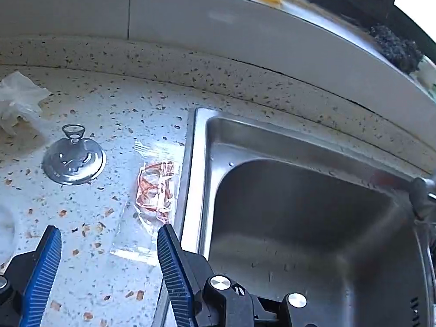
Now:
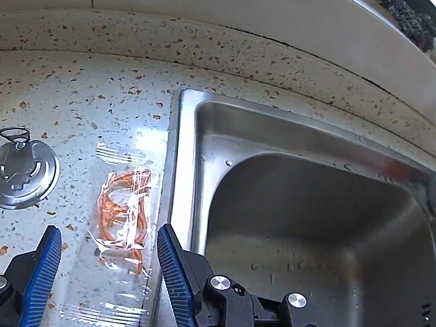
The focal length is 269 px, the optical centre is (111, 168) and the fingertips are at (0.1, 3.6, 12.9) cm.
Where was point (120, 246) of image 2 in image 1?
[153, 210]
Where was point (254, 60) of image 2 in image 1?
[254, 86]
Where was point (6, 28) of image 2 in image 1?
[54, 49]
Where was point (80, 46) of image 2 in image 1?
[115, 69]
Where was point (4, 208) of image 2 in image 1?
[63, 184]
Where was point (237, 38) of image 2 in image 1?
[240, 68]
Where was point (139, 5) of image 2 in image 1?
[164, 39]
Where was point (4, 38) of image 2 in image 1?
[51, 57]
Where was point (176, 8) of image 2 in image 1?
[194, 42]
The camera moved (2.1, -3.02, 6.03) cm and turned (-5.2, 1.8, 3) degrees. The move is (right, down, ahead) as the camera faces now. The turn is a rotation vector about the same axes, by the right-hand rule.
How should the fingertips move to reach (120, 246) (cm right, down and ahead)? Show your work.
In image 1: (153, 210)
Lens distortion: small
Corrected for the turn = (153, 210) rotated by (5.2, -1.8, -3) degrees = (145, 183)
Shift in y = 183 - 246 = -63 px
Pixels from centre = 183 - 168 = 15 px
Depth = (focal length × move down - pixels from centre × move ahead) / shift = (269 × (-3.02) - 15 × 6.03) / (-63) = (-812.38 - 90.45) / (-63) = -902.83 / (-63) = 14.3 cm
Right of the camera ≈ 0.5 cm
Down from the camera ≈ 4.3 cm
Offset = (right, down, depth) - fingertips = (0.5, 4.3, 14.3) - (0.1, 3.6, 12.9) = (0.4, 0.7, 1.4) cm
Between the fingers? maybe
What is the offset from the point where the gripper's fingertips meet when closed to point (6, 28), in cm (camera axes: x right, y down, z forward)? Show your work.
In image 1: (54, 49)
Lens distortion: too large to triangulate
Estimated depth ≈ 25.2 cm
Right of the camera ≈ -11.5 cm
Down from the camera ≈ -15.5 cm
Offset = (right, down, depth) - fingertips = (-11.5, -15.5, 25.2) - (0.1, 3.6, 12.9) = (-11.6, -19.1, 12.3) cm
Between the fingers? no
